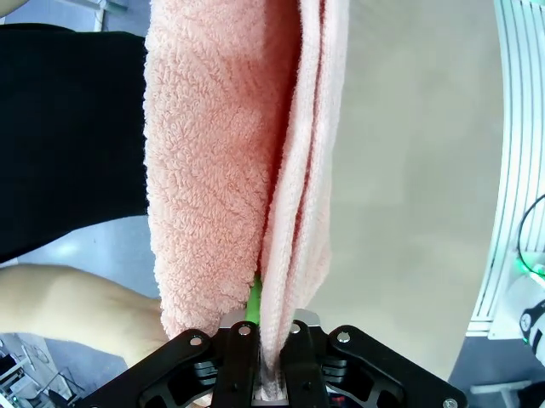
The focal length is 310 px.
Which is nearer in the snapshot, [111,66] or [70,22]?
[111,66]

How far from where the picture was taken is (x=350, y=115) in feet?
1.540

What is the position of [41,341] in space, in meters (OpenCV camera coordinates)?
(-2.696, 1.555, 2.661)

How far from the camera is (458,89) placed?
40.8 centimetres

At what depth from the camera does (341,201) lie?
50.7 cm

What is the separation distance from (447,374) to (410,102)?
556 mm

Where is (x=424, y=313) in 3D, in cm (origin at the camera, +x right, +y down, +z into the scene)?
(28.7, 19.6, 50.7)

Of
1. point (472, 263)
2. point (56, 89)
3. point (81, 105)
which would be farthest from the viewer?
point (472, 263)

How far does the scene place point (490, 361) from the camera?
4.355 feet

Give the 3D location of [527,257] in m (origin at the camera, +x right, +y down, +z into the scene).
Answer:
(0.601, 0.113, 0.539)

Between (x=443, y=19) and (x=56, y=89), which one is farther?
(x=443, y=19)

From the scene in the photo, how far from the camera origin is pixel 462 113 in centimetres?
41.5

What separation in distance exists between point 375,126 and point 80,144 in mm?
459

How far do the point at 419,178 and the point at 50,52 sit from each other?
58.7 centimetres

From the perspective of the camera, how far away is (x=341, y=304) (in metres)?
0.550

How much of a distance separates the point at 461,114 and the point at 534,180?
30.9 centimetres

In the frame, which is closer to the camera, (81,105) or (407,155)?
(81,105)

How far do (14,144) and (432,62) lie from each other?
0.617 m

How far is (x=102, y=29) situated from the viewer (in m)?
1.566

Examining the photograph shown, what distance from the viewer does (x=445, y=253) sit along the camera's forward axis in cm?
47.4

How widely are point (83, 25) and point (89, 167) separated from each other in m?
1.903

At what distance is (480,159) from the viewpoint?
0.422 m

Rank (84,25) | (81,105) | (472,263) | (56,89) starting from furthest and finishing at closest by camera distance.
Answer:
(84,25), (472,263), (81,105), (56,89)
